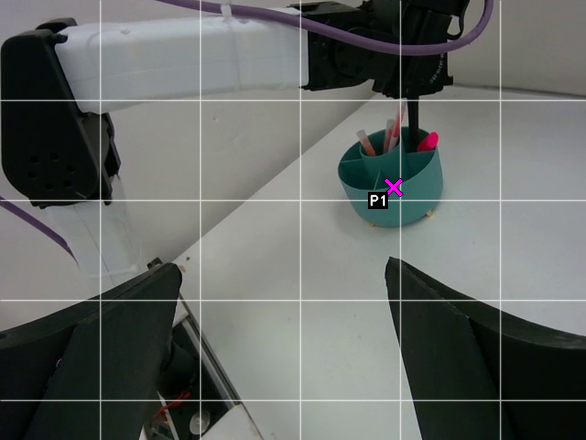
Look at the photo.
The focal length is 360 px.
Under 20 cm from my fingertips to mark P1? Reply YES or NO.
NO.
